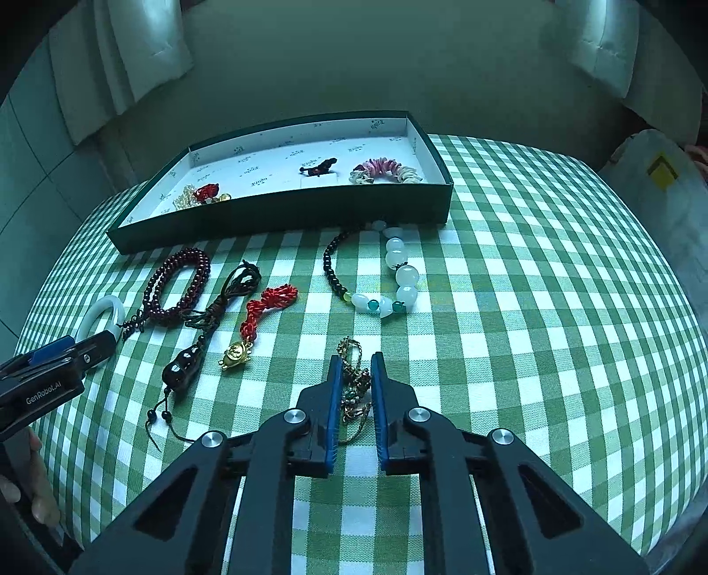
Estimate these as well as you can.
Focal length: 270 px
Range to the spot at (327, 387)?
Its depth is about 9.3 centimeters.
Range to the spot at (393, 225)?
Its depth is about 19.5 centimeters.
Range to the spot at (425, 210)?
Its depth is about 18.4 centimeters.
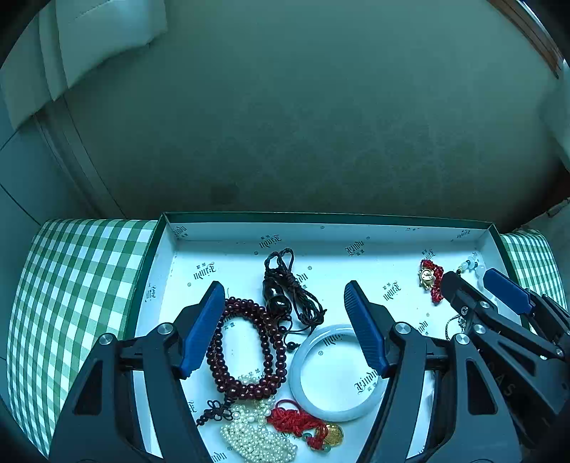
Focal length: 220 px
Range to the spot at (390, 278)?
Its depth is about 16.3 centimeters.
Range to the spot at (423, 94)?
Its depth is about 26.1 centimeters.
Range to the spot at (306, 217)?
Its depth is about 16.2 centimeters.
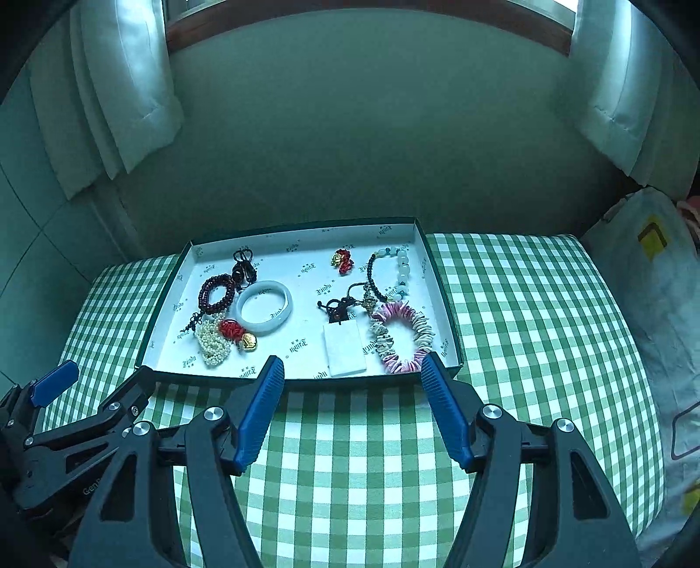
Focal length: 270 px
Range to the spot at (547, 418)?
Its depth is about 19.1 centimeters.
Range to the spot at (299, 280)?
Its depth is about 31.9 centimeters.
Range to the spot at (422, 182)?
Its depth is about 54.1 centimeters.
